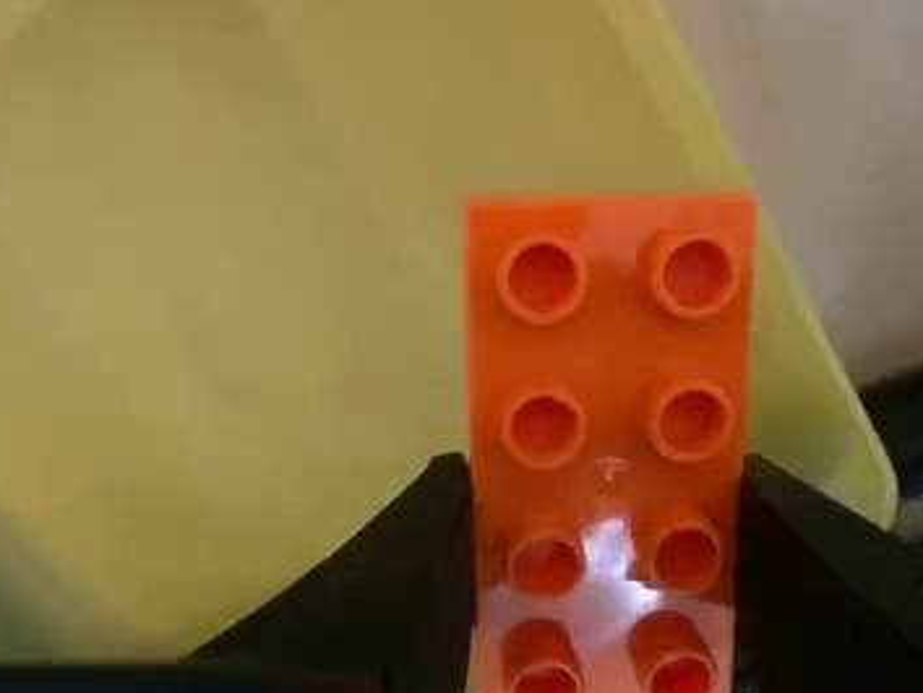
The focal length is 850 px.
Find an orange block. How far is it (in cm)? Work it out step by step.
Pixel: (608, 446)
Edge pixels: (470, 461), (741, 461)
Apparent span = 741 - 470 = 271 px
Real span ≈ 3.1 cm
Depth = focal length * real span / apparent span = 850 * 3.1 / 271 = 9.7 cm
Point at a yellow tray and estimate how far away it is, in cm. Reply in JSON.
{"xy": [202, 264], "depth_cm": 21.9}
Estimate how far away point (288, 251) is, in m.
0.215
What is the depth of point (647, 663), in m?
0.096
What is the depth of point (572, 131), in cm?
19.6
